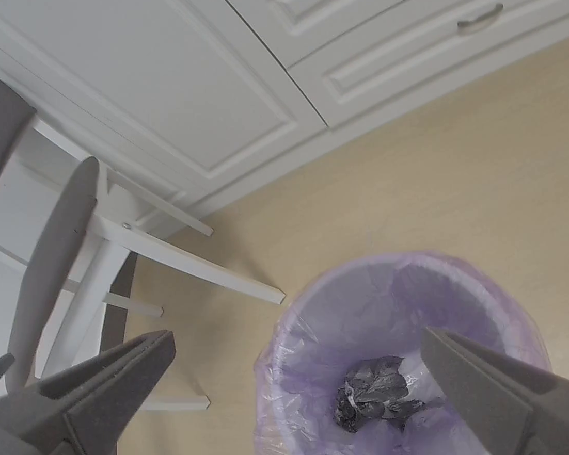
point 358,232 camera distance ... 54.8 cm
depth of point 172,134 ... 58.2 cm
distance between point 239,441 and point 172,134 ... 71.2 cm
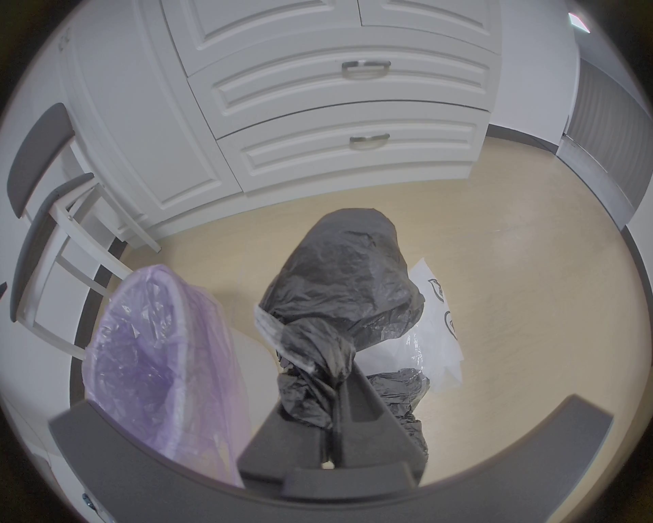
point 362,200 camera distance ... 51.8 cm
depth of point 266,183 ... 49.7 cm
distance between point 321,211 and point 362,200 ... 13.2 cm
